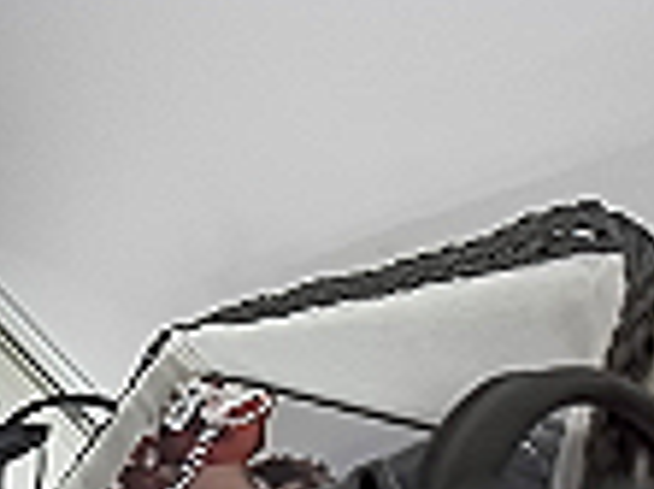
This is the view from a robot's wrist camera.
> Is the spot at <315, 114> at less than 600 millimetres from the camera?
yep
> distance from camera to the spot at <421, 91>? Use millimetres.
304 millimetres
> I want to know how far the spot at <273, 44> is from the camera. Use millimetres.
343 millimetres
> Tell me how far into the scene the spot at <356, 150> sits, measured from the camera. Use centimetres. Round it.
35 centimetres
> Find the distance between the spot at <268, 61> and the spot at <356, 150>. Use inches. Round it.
3 inches
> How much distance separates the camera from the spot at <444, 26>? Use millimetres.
280 millimetres
